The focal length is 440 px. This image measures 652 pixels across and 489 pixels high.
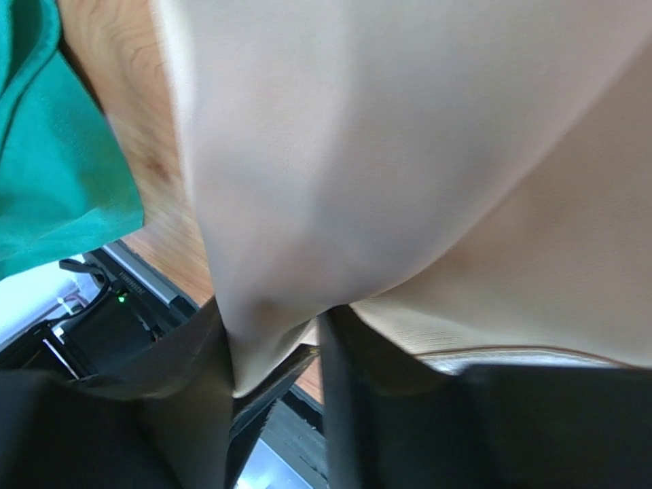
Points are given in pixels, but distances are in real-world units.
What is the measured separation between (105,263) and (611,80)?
1.246 ft

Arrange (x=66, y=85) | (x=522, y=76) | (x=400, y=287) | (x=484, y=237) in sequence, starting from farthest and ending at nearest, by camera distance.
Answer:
1. (x=66, y=85)
2. (x=400, y=287)
3. (x=484, y=237)
4. (x=522, y=76)

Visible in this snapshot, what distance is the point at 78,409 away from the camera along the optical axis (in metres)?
0.035

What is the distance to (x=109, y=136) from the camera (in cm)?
20.0

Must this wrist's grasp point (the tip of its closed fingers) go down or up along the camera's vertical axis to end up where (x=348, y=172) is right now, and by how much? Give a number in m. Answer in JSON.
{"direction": "up", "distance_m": 0.033}

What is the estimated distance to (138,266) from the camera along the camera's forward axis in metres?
0.330

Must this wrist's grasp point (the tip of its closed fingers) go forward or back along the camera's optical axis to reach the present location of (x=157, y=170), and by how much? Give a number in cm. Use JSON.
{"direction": "forward", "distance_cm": 4.7}

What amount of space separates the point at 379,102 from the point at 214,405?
67mm

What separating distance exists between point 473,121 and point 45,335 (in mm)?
346

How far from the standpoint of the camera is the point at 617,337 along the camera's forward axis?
0.296 feet

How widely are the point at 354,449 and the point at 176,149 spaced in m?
0.144

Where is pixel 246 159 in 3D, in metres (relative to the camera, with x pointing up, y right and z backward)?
(0.022, -0.021, -0.112)

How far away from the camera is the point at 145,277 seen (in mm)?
343

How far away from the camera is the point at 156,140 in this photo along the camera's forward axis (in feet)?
0.585

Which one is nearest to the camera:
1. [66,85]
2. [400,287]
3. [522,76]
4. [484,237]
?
[522,76]

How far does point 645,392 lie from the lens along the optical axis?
3.5 cm

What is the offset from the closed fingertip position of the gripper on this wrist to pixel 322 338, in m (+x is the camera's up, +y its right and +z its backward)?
(-0.006, 0.016, 0.043)

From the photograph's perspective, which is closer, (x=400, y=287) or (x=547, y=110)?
(x=547, y=110)

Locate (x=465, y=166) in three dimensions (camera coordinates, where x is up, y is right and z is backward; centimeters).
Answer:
(1.5, 2.7, -8.9)

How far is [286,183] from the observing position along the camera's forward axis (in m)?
0.107

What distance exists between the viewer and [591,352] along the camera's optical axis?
97 mm

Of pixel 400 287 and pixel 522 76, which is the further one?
pixel 400 287

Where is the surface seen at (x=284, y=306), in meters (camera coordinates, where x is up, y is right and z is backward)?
(-0.017, -0.011, -0.118)

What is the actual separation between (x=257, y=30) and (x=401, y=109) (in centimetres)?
3.8

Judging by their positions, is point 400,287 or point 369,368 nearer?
point 369,368

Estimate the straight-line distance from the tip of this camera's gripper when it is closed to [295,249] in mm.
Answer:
41

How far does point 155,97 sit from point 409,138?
109 millimetres
